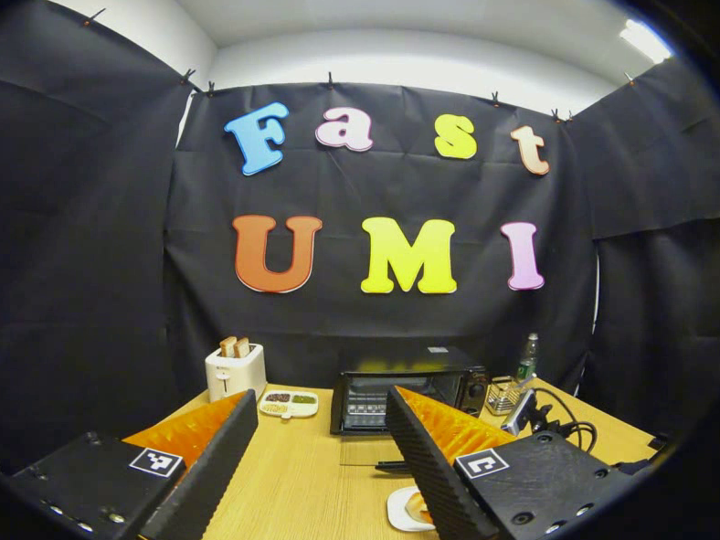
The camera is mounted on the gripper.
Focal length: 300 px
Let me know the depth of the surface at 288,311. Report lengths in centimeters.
90.6

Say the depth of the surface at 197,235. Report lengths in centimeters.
84.1

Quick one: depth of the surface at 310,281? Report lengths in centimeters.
92.6

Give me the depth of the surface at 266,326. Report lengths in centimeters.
89.2

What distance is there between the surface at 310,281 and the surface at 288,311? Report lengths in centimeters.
12.9

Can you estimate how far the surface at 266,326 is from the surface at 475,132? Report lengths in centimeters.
116.6

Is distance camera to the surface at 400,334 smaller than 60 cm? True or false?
False

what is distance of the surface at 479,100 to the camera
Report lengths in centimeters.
100.2

